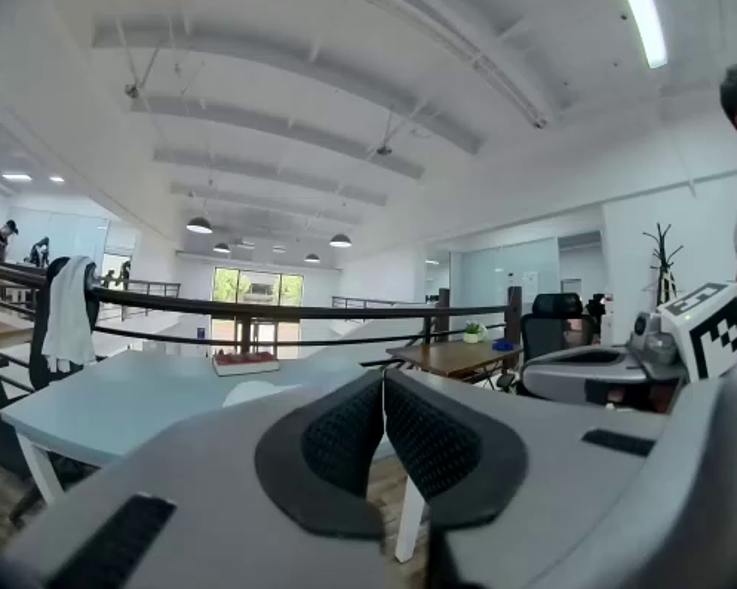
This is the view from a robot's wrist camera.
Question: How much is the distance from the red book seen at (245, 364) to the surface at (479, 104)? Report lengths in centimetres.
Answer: I'd say 398.3cm.

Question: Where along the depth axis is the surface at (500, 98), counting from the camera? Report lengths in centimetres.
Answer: It's 209.9cm away.

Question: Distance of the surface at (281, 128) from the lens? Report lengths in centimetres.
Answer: Somewhere near 314.4cm.

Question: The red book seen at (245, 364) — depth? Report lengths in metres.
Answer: It's about 0.928m away.

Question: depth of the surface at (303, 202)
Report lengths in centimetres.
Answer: 604.4cm or so.

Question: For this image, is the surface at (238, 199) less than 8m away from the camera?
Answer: yes

